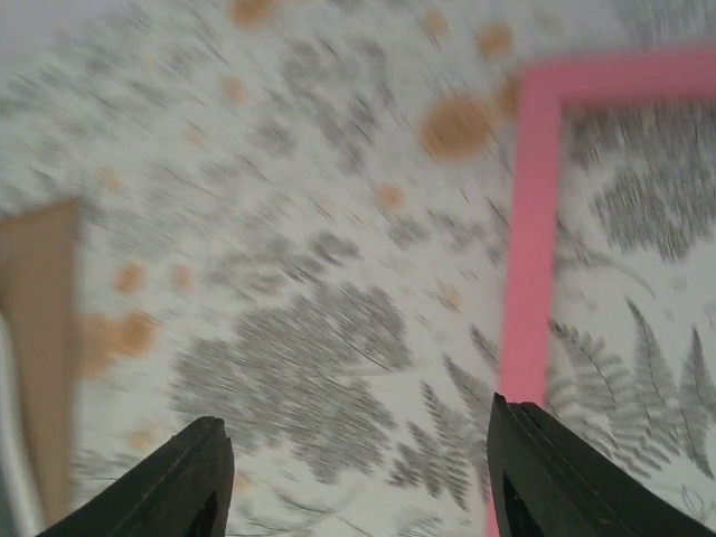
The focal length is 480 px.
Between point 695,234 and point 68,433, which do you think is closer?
point 695,234

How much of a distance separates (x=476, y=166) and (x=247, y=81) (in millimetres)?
168

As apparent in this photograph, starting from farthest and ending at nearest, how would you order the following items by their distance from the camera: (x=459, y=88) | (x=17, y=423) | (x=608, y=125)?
(x=17, y=423) > (x=459, y=88) > (x=608, y=125)

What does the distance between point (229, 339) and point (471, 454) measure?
15.2cm

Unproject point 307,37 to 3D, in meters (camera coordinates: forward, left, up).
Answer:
(0.314, 0.033, 0.151)

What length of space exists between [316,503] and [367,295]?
0.375ft

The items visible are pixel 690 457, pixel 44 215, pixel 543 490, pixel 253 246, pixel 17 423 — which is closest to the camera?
pixel 543 490

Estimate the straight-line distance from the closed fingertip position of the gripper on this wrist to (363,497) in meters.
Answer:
0.17

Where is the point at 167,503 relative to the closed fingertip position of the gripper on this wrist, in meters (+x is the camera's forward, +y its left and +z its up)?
(-0.032, 0.026, 0.003)

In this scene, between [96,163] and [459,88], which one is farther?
[96,163]

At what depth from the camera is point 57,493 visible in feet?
1.01

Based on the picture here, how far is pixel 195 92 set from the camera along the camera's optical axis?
33.7 centimetres

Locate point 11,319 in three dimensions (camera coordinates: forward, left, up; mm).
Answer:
(351, 259, -38)

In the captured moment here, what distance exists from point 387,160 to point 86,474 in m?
0.28

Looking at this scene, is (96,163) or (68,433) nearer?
(68,433)

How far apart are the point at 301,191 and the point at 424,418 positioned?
149mm

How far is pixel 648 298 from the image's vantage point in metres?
0.22

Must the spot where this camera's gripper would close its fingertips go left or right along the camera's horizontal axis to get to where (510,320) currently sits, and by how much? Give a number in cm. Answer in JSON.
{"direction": "right", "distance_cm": 7.4}

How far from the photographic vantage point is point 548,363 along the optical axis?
0.23 m

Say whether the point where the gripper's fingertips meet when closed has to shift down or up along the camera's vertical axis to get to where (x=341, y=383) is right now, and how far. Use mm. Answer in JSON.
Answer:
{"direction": "down", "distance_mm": 28}

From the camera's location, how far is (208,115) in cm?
32.9

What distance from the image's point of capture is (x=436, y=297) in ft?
0.83

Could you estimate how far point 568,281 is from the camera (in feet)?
0.76

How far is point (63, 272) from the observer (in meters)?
0.34

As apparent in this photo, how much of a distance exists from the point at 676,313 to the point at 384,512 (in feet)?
0.55

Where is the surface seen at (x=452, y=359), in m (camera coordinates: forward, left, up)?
(0.244, -0.048, -0.046)

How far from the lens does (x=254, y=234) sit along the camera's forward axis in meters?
0.30
